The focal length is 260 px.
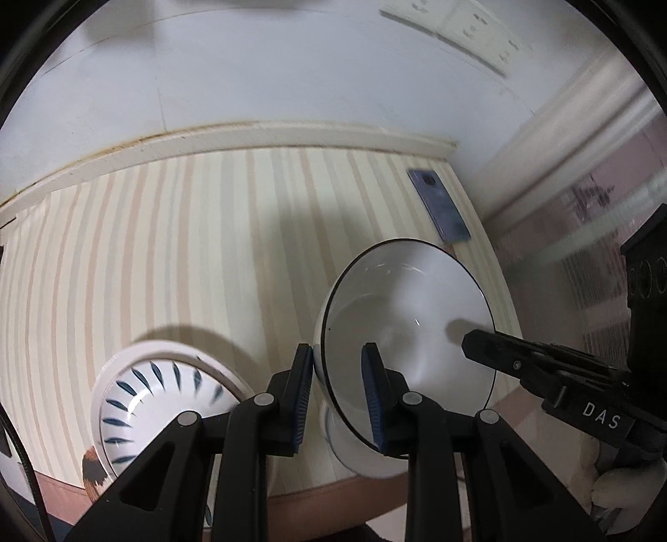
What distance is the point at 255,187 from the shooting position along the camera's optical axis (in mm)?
337

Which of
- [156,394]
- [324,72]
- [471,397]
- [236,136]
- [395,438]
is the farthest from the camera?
[236,136]

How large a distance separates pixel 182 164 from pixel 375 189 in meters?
0.32

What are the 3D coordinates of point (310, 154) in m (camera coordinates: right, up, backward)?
(-0.041, 0.211, -0.388)

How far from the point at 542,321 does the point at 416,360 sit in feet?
1.61

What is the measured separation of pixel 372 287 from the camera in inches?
6.69

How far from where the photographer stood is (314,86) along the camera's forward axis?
30.0 cm

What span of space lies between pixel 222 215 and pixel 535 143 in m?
0.54

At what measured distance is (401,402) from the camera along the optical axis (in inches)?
2.97

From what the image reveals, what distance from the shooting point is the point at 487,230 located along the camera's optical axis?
20.75 inches

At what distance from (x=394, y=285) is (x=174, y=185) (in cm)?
33.8

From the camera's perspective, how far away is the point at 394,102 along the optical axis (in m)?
0.35

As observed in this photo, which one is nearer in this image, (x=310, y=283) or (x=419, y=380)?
(x=419, y=380)

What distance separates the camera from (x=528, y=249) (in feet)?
1.48

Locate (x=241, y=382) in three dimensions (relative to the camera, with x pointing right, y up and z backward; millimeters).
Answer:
(-91, -97, -222)

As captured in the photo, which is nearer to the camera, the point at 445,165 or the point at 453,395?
the point at 453,395

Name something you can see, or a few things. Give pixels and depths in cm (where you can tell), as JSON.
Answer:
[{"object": "blue phone", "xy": [440, 207], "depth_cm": 42.6}, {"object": "white plate", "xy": [104, 375]}, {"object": "striped tablecloth", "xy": [188, 250], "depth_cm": 28.0}]

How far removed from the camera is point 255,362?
0.26 metres
